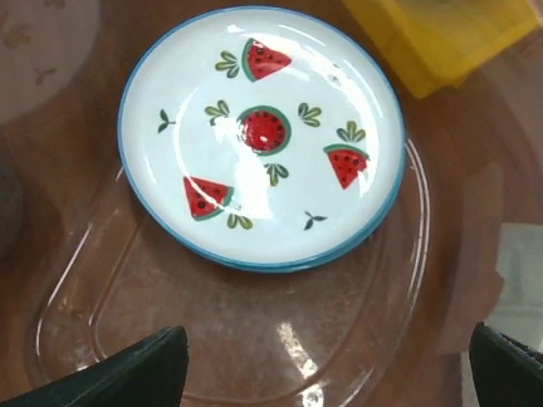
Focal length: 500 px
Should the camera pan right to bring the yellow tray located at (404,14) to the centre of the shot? yes
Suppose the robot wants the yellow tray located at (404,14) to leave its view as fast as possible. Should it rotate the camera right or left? left
